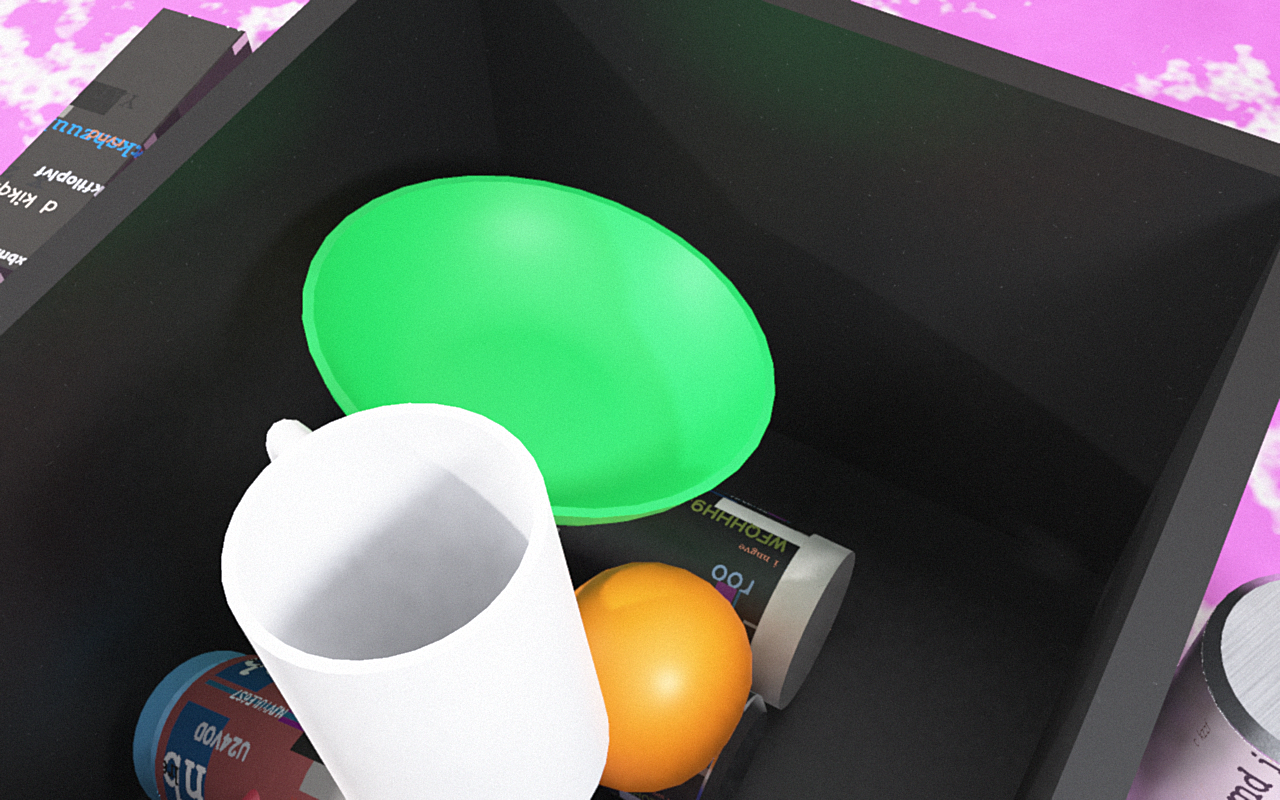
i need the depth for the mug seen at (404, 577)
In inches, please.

14.7 inches.

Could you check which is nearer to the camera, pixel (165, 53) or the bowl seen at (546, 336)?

The bowl seen at (546, 336).

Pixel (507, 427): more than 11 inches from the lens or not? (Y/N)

Y.

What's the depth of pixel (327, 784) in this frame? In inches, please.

15.5 inches.

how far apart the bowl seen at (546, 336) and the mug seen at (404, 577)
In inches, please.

4.8 inches.

